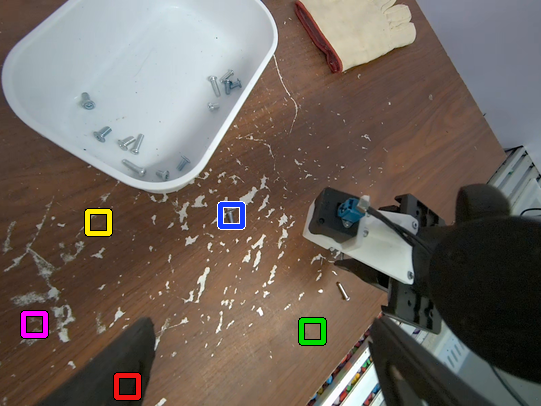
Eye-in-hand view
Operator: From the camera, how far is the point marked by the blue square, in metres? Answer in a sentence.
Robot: The estimated depth of the point marked by the blue square from the camera is 0.260 meters.
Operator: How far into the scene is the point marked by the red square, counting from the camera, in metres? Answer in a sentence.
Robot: In camera coordinates, the point marked by the red square has a depth of 0.077 meters.
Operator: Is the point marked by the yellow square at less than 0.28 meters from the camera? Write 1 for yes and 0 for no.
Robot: 1
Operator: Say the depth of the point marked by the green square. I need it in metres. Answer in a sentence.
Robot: The estimated depth of the point marked by the green square from the camera is 0.277 meters.
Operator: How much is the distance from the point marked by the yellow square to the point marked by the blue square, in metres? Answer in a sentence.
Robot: distance from the point marked by the yellow square to the point marked by the blue square is roughly 0.131 meters
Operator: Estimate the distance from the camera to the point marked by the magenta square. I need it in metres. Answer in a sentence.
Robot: Relative to the camera, the point marked by the magenta square sits at a depth of 0.185 meters.
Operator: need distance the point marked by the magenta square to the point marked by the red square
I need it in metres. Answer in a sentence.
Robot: The distance of the point marked by the magenta square from the point marked by the red square is about 0.189 meters.
